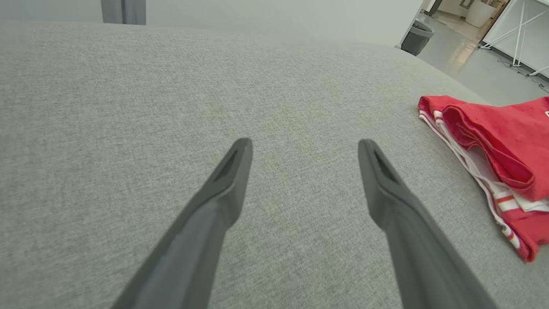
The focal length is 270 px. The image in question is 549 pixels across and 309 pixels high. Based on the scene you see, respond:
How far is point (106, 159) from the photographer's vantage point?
0.482ft

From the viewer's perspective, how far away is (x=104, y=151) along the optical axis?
0.491 feet

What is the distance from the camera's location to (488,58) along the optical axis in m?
2.59

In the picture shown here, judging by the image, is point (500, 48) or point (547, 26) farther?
point (500, 48)

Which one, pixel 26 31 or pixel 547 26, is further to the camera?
pixel 547 26

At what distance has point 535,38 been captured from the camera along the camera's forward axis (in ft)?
8.23

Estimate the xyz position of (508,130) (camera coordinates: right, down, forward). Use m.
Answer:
(0.232, -0.023, 0.237)

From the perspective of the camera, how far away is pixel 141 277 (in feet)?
0.20

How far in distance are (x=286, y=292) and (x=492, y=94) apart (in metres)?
2.30

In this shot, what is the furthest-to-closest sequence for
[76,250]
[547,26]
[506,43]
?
[506,43]
[547,26]
[76,250]

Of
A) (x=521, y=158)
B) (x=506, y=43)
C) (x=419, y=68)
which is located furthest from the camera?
(x=506, y=43)

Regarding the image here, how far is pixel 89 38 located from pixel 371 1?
32.96 inches

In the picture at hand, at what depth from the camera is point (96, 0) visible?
1.544 feet

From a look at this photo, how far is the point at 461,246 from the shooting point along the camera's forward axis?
0.571 ft

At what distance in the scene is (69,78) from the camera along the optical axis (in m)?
0.18

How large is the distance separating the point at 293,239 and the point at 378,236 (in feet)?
0.18

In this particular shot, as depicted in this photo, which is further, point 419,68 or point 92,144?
point 419,68

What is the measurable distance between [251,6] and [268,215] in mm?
617

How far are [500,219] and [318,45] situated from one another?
309 mm

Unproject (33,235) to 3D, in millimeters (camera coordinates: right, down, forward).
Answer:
(-99, 33, 115)

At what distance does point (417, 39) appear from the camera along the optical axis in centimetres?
109.0

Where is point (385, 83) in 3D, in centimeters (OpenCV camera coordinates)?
(14.6, -9.4, 33.0)

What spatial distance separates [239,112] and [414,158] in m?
0.16
